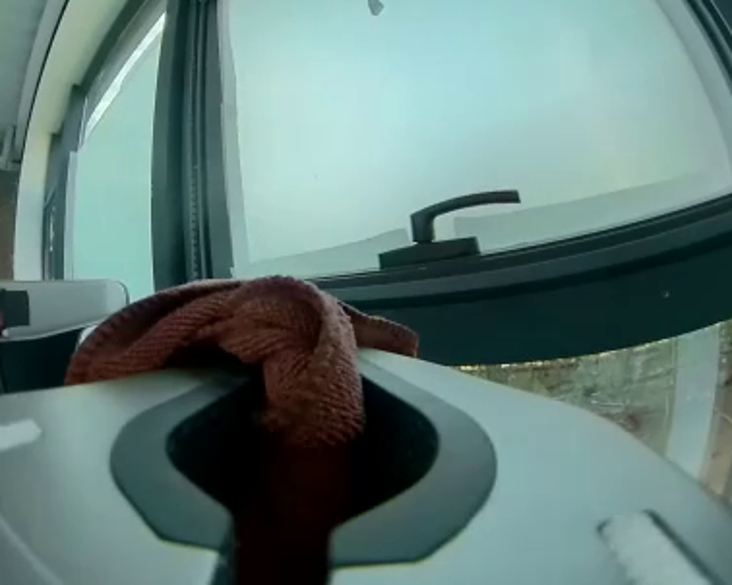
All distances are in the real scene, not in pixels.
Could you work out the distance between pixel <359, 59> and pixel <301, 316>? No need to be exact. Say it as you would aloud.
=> Forty-six centimetres.
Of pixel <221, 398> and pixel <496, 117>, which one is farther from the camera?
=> Pixel <496, 117>.
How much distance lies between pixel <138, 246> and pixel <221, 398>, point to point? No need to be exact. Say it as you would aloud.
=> Ninety-seven centimetres.
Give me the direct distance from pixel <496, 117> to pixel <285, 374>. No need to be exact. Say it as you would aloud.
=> Thirty-seven centimetres.
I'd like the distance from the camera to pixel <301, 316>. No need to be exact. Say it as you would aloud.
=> Eight centimetres.
